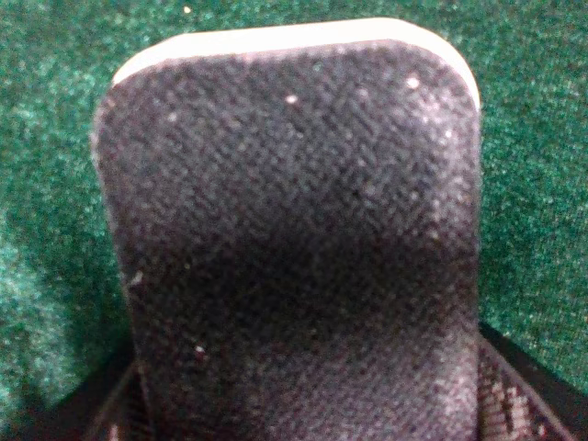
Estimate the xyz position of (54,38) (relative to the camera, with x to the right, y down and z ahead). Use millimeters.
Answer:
(-44, -33, 102)

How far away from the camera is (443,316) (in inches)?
3.35

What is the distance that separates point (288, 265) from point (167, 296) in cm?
1.8

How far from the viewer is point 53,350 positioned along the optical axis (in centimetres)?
12.2

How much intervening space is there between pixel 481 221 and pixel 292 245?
51 mm

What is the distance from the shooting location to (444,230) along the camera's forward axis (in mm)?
81

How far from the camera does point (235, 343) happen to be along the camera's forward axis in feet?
0.278

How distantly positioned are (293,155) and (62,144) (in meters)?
0.055

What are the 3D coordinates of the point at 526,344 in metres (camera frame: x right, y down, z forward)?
(0.051, 0.027, 0.124)

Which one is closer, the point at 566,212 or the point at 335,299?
the point at 335,299

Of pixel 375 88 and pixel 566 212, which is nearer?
pixel 375 88

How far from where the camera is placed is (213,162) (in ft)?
0.253

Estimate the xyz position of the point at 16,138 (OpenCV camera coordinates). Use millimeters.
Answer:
(-53, -16, 108)

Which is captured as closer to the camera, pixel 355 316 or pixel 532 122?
pixel 355 316

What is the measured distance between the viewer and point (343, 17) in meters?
0.102

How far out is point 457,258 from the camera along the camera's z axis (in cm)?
8.3

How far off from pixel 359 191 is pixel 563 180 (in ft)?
0.181

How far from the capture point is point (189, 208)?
79mm

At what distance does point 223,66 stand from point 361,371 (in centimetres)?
5.0

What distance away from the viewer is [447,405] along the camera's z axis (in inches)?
3.53

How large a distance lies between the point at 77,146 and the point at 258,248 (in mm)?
49
